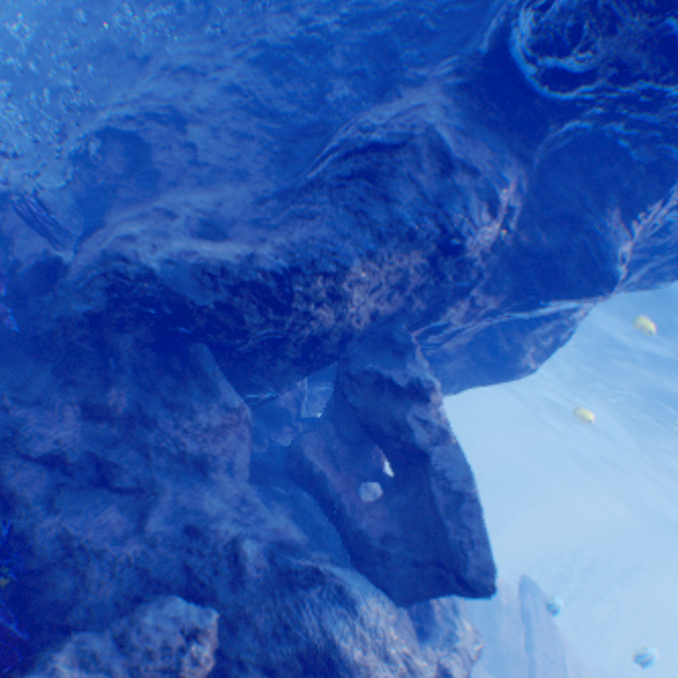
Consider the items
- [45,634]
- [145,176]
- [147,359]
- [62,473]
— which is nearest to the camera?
[45,634]

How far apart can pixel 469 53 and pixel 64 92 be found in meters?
6.94

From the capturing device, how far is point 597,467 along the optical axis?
157 feet

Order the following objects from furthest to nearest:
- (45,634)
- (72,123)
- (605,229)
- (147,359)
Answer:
(72,123), (605,229), (147,359), (45,634)

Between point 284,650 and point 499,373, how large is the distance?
6646mm

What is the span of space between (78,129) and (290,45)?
3661 millimetres

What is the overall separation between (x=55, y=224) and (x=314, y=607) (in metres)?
5.93

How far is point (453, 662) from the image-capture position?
25.6ft

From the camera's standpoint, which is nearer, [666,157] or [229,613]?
[229,613]

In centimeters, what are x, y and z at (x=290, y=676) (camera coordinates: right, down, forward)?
(-49, 337, 605)

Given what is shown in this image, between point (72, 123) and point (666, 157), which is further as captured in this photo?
point (72, 123)

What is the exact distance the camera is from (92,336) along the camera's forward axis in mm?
7168

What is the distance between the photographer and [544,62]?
6.63 meters

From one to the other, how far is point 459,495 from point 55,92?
30.8 feet

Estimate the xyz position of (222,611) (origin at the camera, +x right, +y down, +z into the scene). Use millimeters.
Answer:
(-1157, 2728, 6132)

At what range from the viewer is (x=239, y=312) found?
6.90 metres

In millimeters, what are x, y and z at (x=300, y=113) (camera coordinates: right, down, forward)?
(-505, -2797, 8802)

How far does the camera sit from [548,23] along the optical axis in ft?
21.0

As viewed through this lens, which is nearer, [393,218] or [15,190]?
[393,218]

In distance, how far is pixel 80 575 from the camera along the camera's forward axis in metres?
6.14

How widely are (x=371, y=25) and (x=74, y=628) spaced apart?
7.83m

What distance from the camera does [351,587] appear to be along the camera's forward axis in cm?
639

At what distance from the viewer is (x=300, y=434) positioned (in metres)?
8.38
